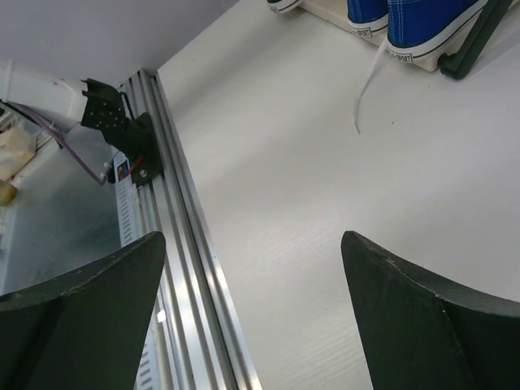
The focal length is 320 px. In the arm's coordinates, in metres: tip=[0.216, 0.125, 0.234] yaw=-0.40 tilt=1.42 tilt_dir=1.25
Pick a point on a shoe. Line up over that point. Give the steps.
Shoe: at (423, 26)
Spot straight below the gripper: (351, 317)
Error right in the image ≈ 0.140 m
Error up in the image ≈ 0.287 m
Image right, in the arm's axes = (cos(yaw), sin(yaw)) = (cos(-0.40), sin(-0.40)) = (0.921, -0.389)
Image up, in the arm's axes = (-sin(yaw), cos(yaw)) = (0.389, 0.921)
Move = error right × image right + error up × image up = 0.140 × (0.921, -0.389) + 0.287 × (0.389, 0.921) = (0.241, 0.210) m
Goal = tip + move = (0.216, 0.125) + (0.241, 0.210) = (0.457, 0.335) m
Length of the move = √(0.241² + 0.210²) = 0.320 m
Lined up before the move (within 0.02 m)? 0.320 ≥ 0.02, so no
